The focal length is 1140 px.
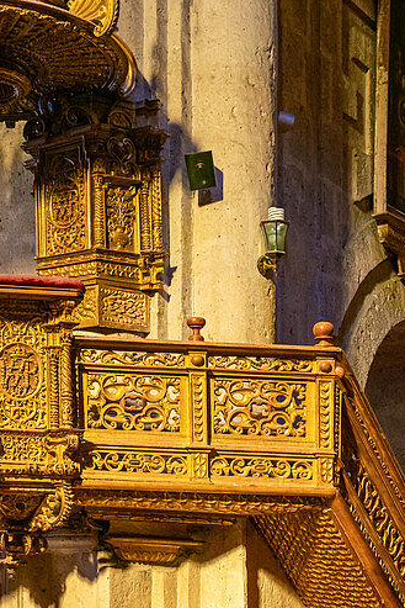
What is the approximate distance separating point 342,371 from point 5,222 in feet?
8.58

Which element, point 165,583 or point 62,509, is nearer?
point 62,509

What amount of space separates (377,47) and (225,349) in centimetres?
438

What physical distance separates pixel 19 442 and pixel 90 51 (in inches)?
89.3

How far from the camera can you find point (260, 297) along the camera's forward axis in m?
6.72

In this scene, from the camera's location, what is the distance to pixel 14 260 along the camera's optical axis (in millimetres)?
7183

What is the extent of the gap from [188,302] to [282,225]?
0.71m

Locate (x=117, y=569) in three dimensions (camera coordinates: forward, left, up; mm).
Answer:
(6266, 470, -1466)

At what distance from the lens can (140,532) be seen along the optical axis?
6256 millimetres

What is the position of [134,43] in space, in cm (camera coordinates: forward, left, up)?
(686, 41, 155)

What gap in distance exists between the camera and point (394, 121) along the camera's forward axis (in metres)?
9.26

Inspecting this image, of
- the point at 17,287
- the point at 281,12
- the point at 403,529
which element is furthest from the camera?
the point at 281,12

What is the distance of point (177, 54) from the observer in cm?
691

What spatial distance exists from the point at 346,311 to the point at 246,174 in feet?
6.58

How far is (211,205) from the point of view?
266 inches

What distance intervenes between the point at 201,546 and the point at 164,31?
306cm

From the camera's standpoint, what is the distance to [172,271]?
6.76 m

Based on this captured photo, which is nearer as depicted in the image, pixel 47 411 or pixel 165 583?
pixel 47 411

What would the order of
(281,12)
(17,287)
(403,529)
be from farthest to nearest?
(281,12) → (403,529) → (17,287)

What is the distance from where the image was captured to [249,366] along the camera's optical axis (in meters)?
5.66

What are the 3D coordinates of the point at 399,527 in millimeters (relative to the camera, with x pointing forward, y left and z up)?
(6181, -1059, -1202)

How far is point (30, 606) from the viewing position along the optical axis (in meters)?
6.57
